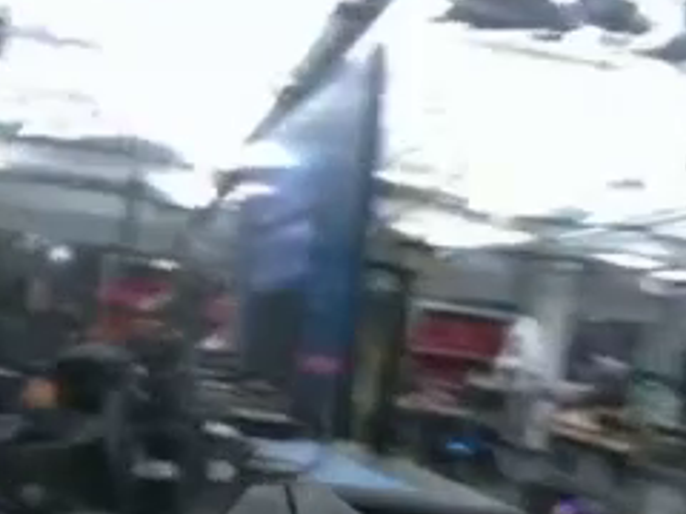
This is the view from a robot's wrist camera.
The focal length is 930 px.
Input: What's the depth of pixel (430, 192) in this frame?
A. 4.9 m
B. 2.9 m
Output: A
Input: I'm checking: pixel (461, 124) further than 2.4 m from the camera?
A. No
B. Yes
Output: B
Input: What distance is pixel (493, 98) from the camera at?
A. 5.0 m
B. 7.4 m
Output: A
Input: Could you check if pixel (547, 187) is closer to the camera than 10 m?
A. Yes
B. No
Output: A
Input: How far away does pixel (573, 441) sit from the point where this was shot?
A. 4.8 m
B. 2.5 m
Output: A
